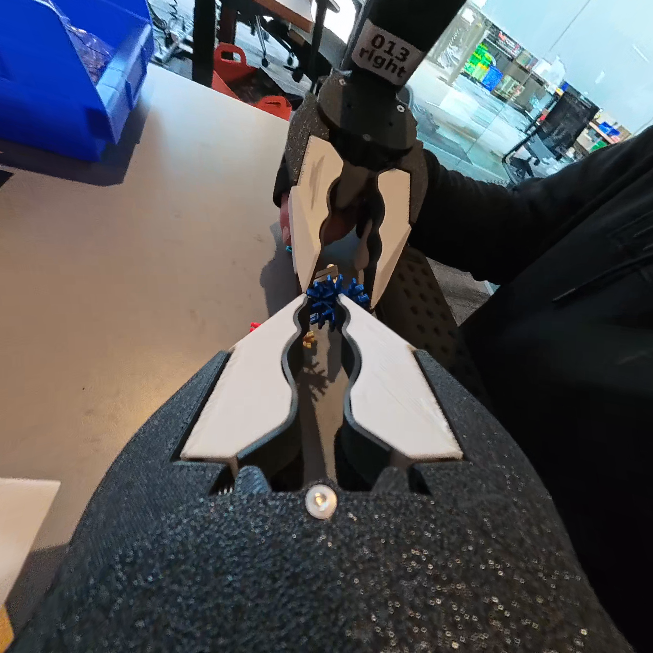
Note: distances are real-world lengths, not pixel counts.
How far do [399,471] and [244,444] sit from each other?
0.118 ft

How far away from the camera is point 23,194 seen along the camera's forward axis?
202 millimetres

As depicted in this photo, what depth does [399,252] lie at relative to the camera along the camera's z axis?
0.578 ft

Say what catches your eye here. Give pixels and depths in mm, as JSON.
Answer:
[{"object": "blue bin", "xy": [70, 70], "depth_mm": 181}]

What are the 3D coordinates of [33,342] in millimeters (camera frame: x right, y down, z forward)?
(-171, 9, 160)

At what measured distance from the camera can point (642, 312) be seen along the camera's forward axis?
0.20 metres

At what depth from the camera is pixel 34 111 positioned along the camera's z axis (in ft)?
0.66

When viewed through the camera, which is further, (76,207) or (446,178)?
(446,178)

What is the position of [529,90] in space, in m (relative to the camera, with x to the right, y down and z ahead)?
(2.509, -2.916, 3.382)

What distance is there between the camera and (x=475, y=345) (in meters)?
0.31

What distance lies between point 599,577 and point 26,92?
539 mm

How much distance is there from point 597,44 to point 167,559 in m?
4.57

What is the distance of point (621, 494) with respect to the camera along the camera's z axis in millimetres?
185

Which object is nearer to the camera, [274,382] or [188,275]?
[274,382]

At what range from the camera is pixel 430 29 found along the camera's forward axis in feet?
0.49

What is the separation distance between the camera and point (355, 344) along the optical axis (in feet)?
0.32

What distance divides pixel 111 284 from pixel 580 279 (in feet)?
1.24

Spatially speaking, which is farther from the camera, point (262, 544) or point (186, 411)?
point (186, 411)
